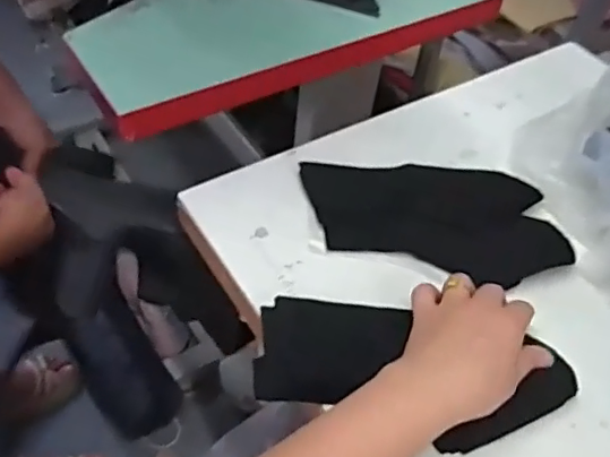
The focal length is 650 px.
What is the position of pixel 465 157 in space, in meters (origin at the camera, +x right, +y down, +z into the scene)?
(0.159, -0.070, 0.646)

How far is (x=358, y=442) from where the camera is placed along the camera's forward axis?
0.382m

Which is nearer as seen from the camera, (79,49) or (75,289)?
(75,289)

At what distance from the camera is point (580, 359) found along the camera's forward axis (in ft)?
1.654

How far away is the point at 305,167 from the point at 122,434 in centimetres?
75.7

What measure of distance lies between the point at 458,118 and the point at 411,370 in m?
0.358

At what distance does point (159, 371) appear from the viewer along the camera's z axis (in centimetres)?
114.9

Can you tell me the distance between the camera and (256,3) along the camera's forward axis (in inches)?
32.26

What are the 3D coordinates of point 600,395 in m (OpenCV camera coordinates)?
(0.220, 0.124, 0.485)

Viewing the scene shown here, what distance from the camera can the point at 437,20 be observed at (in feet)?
2.659

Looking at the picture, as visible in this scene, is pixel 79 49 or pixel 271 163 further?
pixel 79 49

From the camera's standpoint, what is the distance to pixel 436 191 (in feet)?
1.967

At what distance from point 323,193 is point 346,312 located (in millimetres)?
143

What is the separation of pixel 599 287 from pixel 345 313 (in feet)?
0.752

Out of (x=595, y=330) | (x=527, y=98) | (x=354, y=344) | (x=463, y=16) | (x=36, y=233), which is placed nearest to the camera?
(x=354, y=344)

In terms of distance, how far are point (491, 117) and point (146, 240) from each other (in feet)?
1.248

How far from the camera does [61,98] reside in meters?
1.707

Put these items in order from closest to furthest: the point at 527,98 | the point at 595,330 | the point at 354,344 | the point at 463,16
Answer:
the point at 354,344
the point at 595,330
the point at 527,98
the point at 463,16

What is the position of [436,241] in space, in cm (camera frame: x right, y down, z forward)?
(11.4, 1.1, 56.4)

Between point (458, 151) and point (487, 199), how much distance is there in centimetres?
7.4

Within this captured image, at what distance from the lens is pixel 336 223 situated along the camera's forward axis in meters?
0.573

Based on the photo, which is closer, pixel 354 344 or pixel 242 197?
pixel 354 344

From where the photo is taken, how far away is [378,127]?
0.663 m
